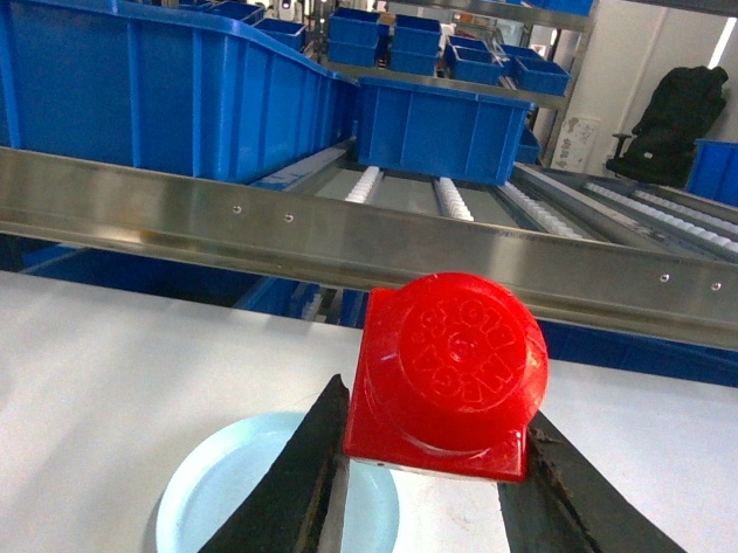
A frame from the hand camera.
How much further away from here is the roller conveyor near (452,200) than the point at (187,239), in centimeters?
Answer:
21.2
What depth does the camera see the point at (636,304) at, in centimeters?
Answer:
52.4
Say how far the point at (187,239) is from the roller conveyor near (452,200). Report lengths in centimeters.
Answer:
40.3
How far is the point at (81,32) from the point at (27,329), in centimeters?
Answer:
32.3
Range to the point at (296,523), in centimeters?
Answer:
6.1
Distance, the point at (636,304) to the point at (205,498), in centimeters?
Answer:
48.6
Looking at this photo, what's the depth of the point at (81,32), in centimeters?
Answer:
46.2
